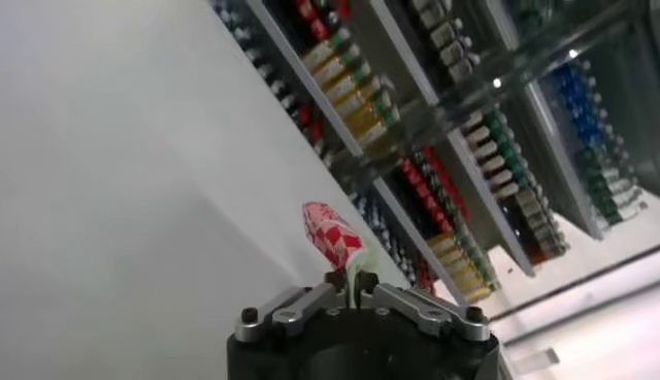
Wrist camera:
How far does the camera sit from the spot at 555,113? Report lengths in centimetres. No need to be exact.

Around 135 centimetres.

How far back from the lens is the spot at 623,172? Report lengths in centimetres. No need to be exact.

Close to 144 centimetres.

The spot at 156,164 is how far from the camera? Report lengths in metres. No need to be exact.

About 0.24 metres.

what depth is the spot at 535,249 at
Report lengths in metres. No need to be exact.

Maybe 1.57 metres.

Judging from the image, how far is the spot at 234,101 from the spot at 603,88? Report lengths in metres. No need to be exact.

Close to 1.64 metres.

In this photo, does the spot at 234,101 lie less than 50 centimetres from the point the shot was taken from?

yes

